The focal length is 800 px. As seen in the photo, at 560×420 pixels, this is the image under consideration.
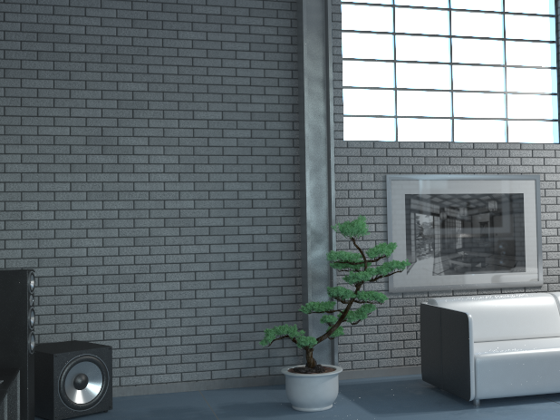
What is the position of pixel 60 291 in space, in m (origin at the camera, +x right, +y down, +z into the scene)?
(-1.67, 0.62, 6.27)

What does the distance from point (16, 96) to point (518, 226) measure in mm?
4357

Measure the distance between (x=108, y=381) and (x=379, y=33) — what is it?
3.71 metres

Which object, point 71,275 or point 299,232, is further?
point 299,232

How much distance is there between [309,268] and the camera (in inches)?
252

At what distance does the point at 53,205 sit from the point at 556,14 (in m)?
4.87

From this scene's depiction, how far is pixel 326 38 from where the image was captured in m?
6.53

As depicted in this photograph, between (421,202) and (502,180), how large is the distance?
81 cm

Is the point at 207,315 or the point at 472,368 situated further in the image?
the point at 207,315

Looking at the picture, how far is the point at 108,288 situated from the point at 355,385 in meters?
2.10

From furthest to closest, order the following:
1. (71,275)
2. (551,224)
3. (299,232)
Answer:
1. (551,224)
2. (299,232)
3. (71,275)

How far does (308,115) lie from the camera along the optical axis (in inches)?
256

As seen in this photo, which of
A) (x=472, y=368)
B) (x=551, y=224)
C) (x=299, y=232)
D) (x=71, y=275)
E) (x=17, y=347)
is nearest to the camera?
(x=17, y=347)

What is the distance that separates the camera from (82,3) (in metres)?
6.36

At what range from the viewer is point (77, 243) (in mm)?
6303

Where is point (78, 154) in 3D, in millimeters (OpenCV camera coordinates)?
(-1553, -429, 6321)

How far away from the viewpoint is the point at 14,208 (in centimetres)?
621

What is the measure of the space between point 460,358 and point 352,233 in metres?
1.20

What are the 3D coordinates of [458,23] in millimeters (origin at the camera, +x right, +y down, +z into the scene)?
(1637, -1717, 7275)

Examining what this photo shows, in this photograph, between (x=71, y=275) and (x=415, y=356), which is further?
(x=415, y=356)

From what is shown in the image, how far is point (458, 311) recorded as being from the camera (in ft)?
18.6

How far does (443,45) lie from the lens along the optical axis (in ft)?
23.8

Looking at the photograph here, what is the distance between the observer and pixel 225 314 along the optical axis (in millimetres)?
6537
